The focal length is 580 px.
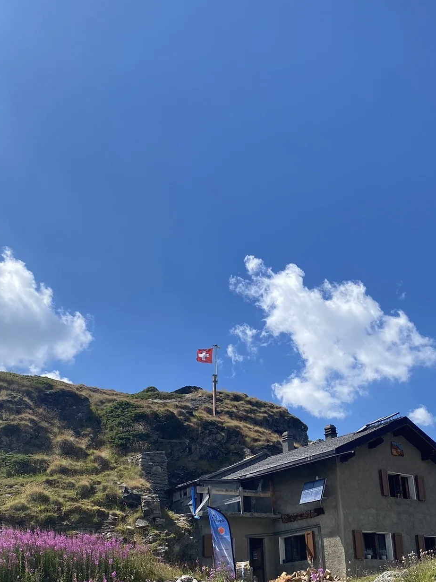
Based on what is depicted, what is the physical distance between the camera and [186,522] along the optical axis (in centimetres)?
2986

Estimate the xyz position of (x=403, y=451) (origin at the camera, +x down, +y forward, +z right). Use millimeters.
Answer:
(7598, 26074, 8653)

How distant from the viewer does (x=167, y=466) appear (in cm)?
4182

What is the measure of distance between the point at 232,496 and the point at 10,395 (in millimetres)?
23630

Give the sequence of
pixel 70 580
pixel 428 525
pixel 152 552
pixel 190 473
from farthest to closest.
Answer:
pixel 190 473 → pixel 428 525 → pixel 152 552 → pixel 70 580

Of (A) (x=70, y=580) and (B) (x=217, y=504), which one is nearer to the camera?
(A) (x=70, y=580)

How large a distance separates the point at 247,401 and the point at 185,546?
33.0 metres

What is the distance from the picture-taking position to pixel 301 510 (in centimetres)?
2351

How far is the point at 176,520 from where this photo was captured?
29.9 meters

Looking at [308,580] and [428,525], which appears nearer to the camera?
[308,580]

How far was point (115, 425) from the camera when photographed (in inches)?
1729

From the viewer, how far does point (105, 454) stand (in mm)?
39614

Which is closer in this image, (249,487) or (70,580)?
(70,580)

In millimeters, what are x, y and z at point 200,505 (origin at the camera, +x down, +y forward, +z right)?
(10869, 28361, -887)

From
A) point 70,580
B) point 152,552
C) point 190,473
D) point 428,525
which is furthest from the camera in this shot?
point 190,473

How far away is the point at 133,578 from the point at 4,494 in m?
18.5

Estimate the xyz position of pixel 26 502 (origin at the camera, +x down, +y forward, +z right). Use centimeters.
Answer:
(1074, 2901, -961)

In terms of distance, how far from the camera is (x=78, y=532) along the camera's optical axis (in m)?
26.5

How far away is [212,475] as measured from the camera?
3013cm

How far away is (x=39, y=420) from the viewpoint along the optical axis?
137 ft

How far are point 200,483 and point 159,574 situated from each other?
1099cm

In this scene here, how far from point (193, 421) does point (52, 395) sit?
11.2 meters

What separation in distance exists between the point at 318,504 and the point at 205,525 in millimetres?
7562
